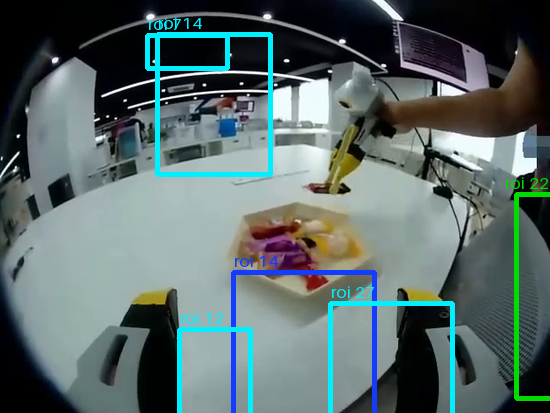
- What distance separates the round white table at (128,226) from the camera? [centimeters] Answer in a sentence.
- From the lens, the round white table at (128,226) is about 37 cm away.
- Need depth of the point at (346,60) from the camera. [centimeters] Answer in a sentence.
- Looking through the camera, the point at (346,60) is about 331 cm away.
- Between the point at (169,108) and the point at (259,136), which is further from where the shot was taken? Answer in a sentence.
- Looking at the point at (259,136) and the point at (169,108), the one further back is the point at (169,108).
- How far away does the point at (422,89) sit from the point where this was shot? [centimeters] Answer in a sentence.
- The photo places the point at (422,89) at a depth of 270 cm.
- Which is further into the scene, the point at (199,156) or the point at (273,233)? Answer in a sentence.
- In this photo, of the point at (199,156) and the point at (273,233), the more distant one is the point at (199,156).
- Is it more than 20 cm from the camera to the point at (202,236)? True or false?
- True
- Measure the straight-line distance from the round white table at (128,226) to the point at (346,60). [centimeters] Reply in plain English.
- Straight-line distance, the round white table at (128,226) to the point at (346,60): 516 cm.
